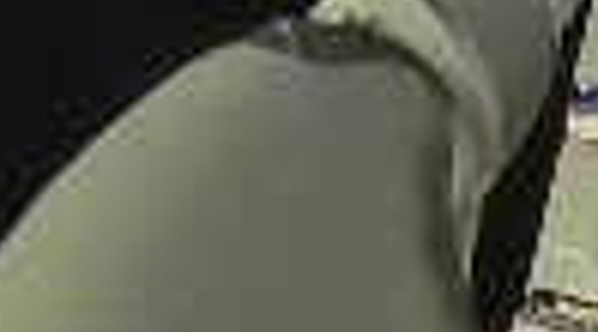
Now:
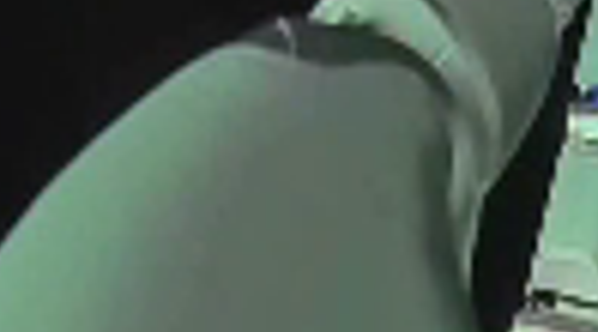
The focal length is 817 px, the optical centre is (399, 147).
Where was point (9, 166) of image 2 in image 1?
[7, 174]
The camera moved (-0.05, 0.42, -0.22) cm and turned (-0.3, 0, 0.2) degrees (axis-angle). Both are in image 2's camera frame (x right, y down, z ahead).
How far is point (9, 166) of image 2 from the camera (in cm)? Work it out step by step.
In image 1: (7, 174)
Lens distortion: too large to triangulate
Depth by eye ≈ 74.3 cm
